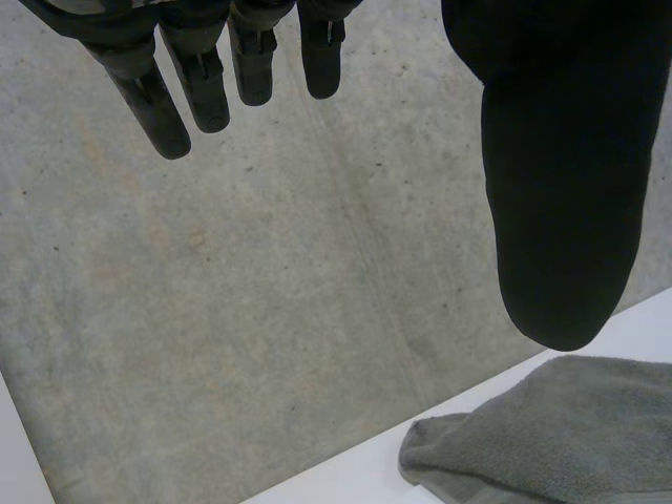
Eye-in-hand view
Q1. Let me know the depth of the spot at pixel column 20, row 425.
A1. 22.8 in

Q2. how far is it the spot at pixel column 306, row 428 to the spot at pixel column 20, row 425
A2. 16.2 in

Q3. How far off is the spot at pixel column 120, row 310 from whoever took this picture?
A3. 24.5 in

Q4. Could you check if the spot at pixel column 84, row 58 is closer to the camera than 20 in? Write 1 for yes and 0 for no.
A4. 0

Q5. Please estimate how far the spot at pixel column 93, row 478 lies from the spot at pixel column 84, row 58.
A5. 25.0 in

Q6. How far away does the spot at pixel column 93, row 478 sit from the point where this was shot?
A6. 23.9 in

